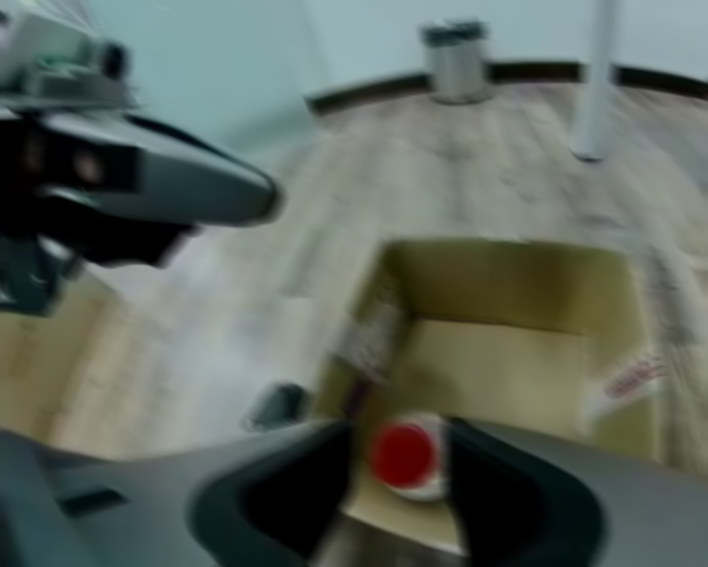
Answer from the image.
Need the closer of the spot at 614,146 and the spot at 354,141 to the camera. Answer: The spot at 614,146.
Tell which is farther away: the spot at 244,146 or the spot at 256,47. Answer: The spot at 244,146.
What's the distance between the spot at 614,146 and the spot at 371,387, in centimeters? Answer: 84.9 cm.
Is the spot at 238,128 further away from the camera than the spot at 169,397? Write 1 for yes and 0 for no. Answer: 1
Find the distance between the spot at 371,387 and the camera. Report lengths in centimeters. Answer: 33.2 cm.
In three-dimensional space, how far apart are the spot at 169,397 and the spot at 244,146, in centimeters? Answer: 116.8 cm.
